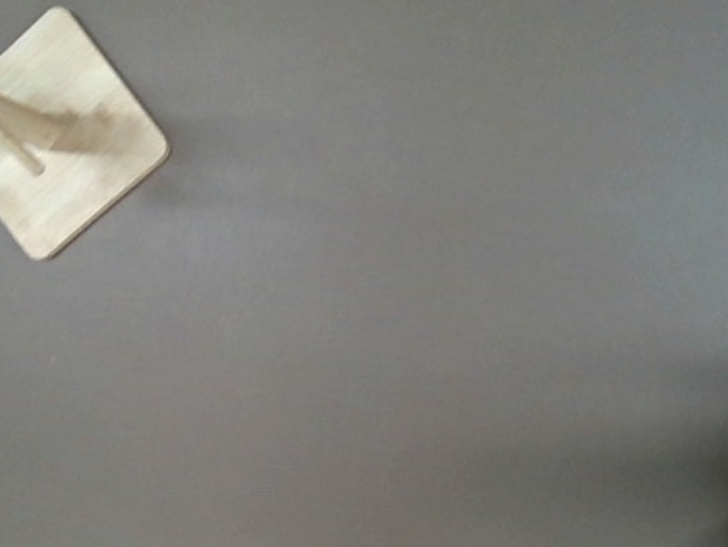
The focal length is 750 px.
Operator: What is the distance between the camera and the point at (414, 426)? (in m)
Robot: 0.639 m
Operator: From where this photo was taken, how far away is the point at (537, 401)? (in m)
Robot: 0.635 m
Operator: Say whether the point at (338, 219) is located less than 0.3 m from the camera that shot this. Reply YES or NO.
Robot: NO
